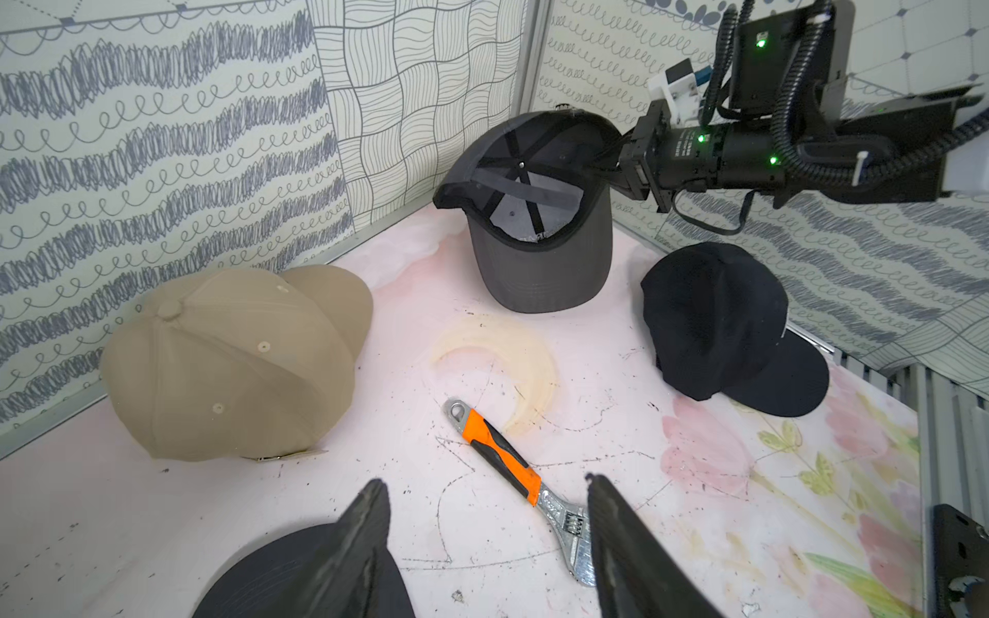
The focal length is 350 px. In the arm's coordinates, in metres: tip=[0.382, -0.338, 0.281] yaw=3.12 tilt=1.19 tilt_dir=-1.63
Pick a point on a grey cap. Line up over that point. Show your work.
Grey cap: at (546, 278)
Spot straight below the gripper: (457, 582)
Offset right in the picture ≈ 0.093 m
Offset up in the picture ≈ 0.279 m
Picture right, in the arm's axes = (cos(yaw), sin(yaw)) = (cos(3.12), sin(3.12)) = (-1.000, 0.022)
Picture up, in the arm's axes = (-sin(yaw), cos(yaw)) = (-0.022, -1.000)
Move = offset right × picture right + offset up × picture up = 0.093 × (-1.000, 0.022) + 0.279 × (-0.022, -1.000) = (-0.099, -0.277) m
Goal = tip + move = (0.382, -0.338) + (-0.099, -0.277) = (0.283, -0.615) m
Distance to move = √((-0.099)² + (-0.277)²) = 0.294 m
Lined up already (within 0.02 m)? 0.294 ≥ 0.02, so no
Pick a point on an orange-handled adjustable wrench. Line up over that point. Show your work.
Orange-handled adjustable wrench: at (504, 461)
Spot straight below the gripper: (457, 582)
Offset right in the picture ≈ 0.040 m
Offset up in the picture ≈ 0.088 m
Picture right, in the arm's axes = (cos(yaw), sin(yaw)) = (cos(3.12), sin(3.12)) = (-1.000, 0.022)
Picture up, in the arm's axes = (-sin(yaw), cos(yaw)) = (-0.022, -1.000)
Move = offset right × picture right + offset up × picture up = 0.040 × (-1.000, 0.022) + 0.088 × (-0.022, -1.000) = (-0.042, -0.087) m
Goal = tip + move = (0.382, -0.338) + (-0.042, -0.087) = (0.340, -0.425) m
Distance to move = √((-0.042)² + (-0.087)²) = 0.097 m
Lined up already (within 0.02 m)? 0.097 ≥ 0.02, so no
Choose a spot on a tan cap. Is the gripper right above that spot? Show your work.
Tan cap: at (230, 364)
Spot straight below the gripper: (457, 582)
Offset right in the picture ≈ -0.191 m
Offset up in the picture ≈ 0.122 m
Picture right, in the arm's axes = (cos(yaw), sin(yaw)) = (cos(3.12), sin(3.12)) = (-1.000, 0.022)
Picture up, in the arm's axes = (-sin(yaw), cos(yaw)) = (-0.022, -1.000)
Move = offset right × picture right + offset up × picture up = -0.191 × (-1.000, 0.022) + 0.122 × (-0.022, -1.000) = (0.188, -0.126) m
Goal = tip + move = (0.382, -0.338) + (0.188, -0.126) = (0.570, -0.464) m
Distance to move = √(0.188² + (-0.126)²) = 0.226 m
Lined up (within 0.02 m)? 0.226 ≥ 0.02, so no
